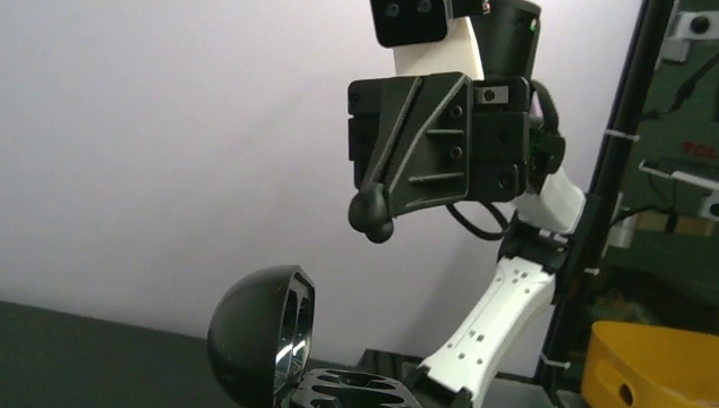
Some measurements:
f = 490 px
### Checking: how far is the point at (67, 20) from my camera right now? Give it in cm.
69.8

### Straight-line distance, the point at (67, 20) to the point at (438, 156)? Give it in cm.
69.4

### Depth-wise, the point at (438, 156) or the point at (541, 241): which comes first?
point at (438, 156)

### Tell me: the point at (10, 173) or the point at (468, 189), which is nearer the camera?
point at (468, 189)

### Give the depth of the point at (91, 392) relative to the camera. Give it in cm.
59.2

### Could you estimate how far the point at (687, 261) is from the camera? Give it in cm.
266.5

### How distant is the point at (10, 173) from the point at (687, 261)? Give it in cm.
301.1

